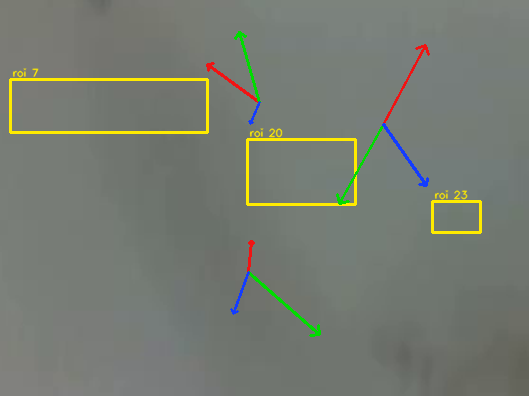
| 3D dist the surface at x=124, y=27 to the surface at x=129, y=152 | 15mm |
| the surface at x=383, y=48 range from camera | 152mm |
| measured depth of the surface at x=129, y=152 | 144mm |
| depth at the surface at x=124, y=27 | 144mm |
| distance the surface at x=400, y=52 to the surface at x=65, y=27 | 43mm |
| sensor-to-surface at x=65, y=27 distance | 143mm |
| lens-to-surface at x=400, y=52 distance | 152mm |
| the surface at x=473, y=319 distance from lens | 152mm |
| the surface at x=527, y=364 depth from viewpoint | 152mm |
